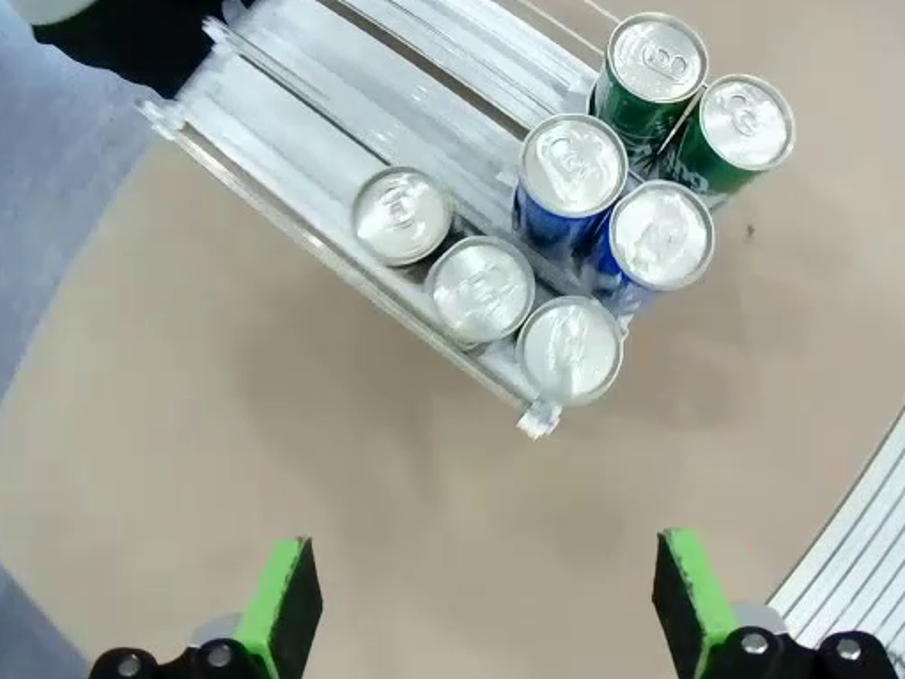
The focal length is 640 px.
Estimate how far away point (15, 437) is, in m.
0.451
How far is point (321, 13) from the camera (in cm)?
43.4
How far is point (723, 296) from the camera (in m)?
0.430
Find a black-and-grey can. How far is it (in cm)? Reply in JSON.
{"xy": [569, 343], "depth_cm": 31.0}
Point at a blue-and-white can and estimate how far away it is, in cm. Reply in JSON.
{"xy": [652, 249], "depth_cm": 29.1}
